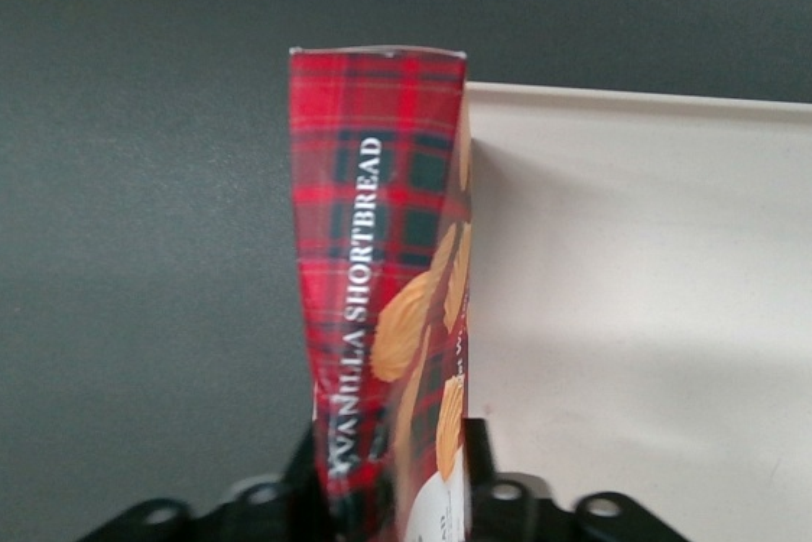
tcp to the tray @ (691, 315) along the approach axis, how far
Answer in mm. 69 millimeters
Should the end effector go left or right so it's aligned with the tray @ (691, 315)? right
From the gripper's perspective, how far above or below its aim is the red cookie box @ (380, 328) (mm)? 47 millimeters up
